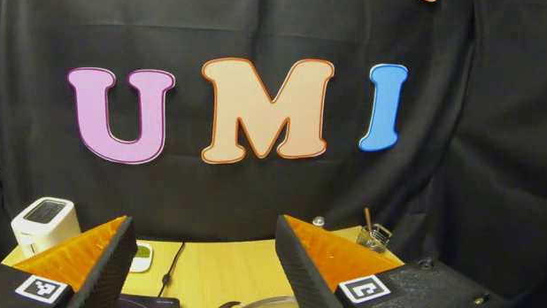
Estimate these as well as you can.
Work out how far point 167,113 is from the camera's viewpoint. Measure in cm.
Depth: 65.3 cm.
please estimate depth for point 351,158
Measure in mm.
825 mm.
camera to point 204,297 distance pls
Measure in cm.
It's roughly 60.3 cm from the lens.
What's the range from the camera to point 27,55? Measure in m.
Maybe 0.516 m.
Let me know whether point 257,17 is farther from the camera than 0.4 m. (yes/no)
Yes.
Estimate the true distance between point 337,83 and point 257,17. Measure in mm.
Somewhere around 294 mm.
